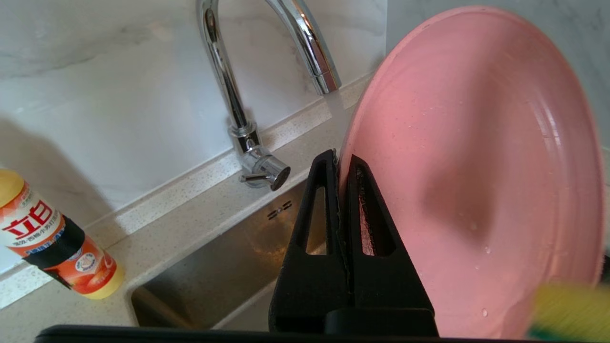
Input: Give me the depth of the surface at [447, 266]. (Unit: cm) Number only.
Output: 17.9
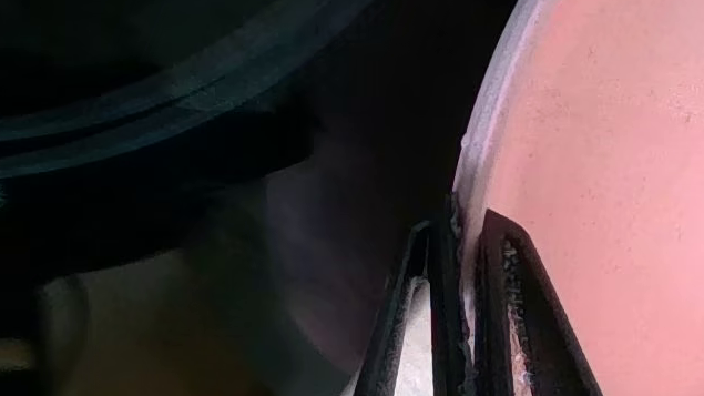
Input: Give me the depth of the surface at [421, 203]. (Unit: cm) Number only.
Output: 18.3
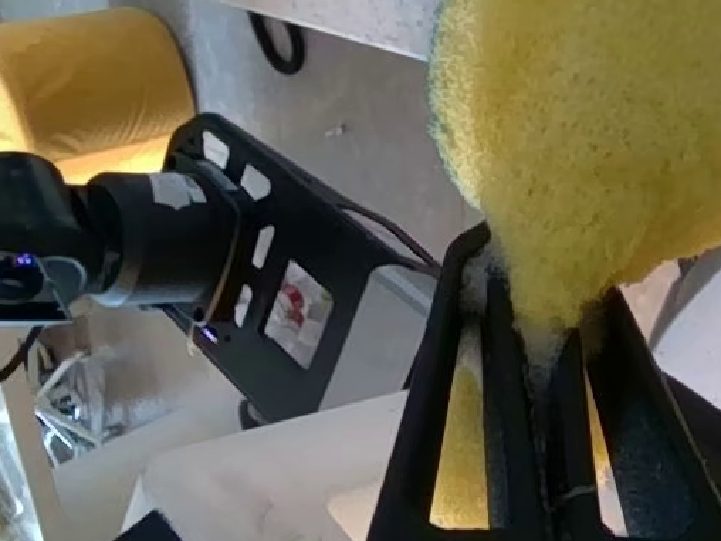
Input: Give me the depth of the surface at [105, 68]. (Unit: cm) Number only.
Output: 234.2
